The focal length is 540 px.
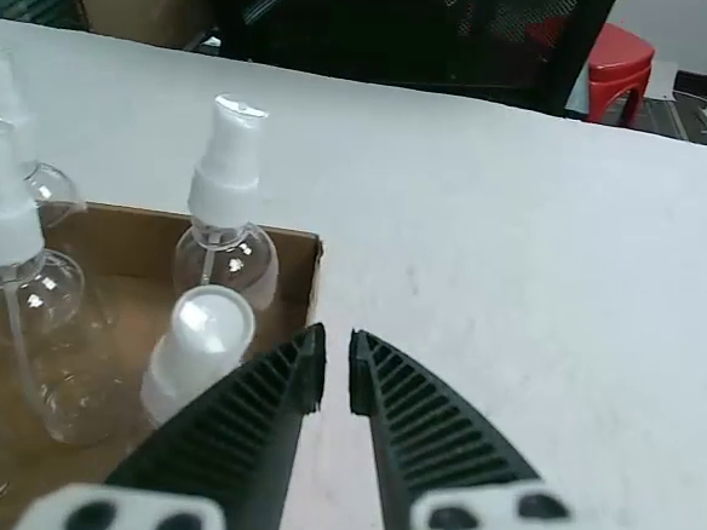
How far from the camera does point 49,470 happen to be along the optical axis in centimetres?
24.8

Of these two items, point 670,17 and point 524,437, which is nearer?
point 524,437

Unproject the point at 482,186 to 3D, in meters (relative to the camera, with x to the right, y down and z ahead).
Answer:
(0.097, -0.059, 0.406)

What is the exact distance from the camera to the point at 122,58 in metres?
0.487

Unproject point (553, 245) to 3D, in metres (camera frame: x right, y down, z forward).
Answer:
(0.136, -0.014, 0.370)

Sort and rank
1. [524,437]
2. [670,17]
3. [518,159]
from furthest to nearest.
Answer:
1. [670,17]
2. [518,159]
3. [524,437]

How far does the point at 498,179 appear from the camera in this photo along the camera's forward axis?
41.4 centimetres

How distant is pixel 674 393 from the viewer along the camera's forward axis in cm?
29.8

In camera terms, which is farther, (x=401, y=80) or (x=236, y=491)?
(x=401, y=80)

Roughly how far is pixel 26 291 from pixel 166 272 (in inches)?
4.75

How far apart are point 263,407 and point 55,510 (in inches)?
1.54

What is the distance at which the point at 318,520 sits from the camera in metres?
0.240

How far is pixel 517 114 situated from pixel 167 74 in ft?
1.007

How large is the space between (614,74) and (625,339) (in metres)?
1.259

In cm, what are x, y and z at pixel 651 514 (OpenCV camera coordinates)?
(13.8, 11.5, 25.3)

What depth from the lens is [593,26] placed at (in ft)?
1.819

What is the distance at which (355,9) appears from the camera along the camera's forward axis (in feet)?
2.005

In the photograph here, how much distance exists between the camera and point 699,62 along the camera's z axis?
2089 mm

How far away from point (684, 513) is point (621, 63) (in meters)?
1.349

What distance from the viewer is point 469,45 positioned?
616 mm

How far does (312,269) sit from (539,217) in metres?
0.186

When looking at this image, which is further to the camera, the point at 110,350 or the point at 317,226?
the point at 317,226

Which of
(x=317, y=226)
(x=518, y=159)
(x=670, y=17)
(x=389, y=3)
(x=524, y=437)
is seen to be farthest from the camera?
(x=670, y=17)
